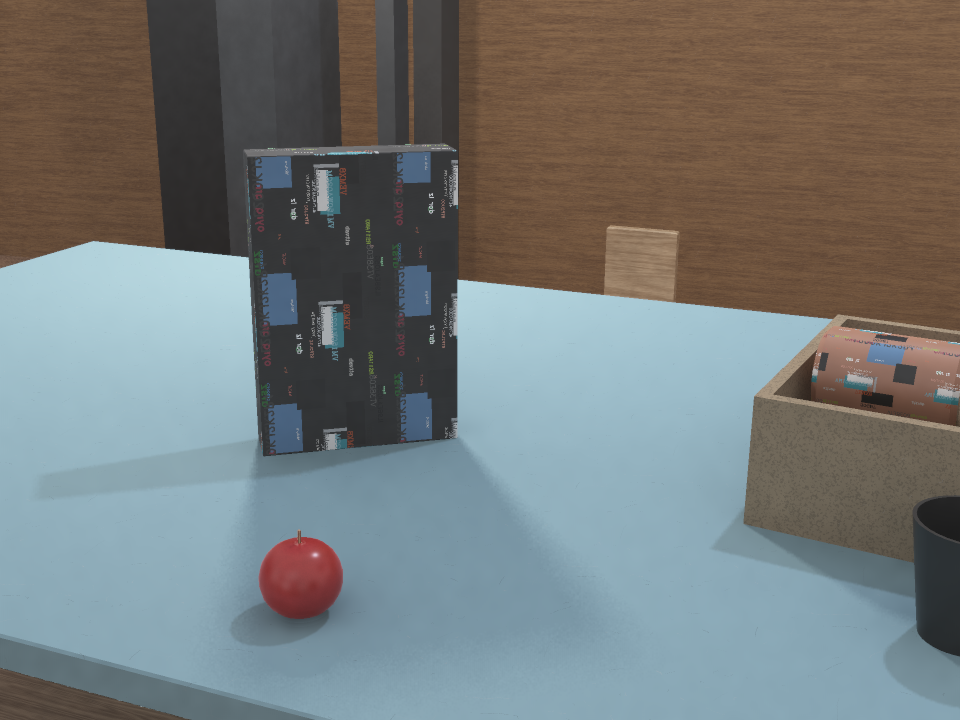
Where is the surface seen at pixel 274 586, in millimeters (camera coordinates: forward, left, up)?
(857, 149, -165)

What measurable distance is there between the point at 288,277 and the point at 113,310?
0.656 metres

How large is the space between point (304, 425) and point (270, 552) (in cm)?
31.7

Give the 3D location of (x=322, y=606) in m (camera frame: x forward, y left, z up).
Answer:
(0.866, 0.116, -0.181)

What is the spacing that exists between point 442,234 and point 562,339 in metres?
0.448

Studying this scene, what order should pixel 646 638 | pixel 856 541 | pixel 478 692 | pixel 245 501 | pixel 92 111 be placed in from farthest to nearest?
pixel 92 111 > pixel 245 501 > pixel 856 541 > pixel 646 638 > pixel 478 692

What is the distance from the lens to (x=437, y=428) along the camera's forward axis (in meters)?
1.222

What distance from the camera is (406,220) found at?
1.146m

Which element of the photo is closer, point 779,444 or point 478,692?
point 478,692

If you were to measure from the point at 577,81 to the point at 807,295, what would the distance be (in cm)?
104.9

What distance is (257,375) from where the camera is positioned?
3.841 feet

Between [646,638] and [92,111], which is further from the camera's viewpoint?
[92,111]

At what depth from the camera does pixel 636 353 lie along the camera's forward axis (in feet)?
4.971

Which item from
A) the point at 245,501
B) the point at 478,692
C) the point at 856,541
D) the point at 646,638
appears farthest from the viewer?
the point at 245,501

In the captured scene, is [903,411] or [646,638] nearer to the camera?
[646,638]

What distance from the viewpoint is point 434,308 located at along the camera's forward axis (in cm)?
118.1

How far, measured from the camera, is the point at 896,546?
979 mm

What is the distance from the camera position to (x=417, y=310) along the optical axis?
1.177 m

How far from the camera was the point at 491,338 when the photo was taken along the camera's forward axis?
1574 millimetres

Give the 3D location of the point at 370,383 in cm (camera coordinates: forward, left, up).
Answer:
(118.7, 11.0, -2.4)

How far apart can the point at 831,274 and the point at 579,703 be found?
333.1 cm

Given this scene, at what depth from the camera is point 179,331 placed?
1.594 m

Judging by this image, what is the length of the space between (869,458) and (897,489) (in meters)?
0.033
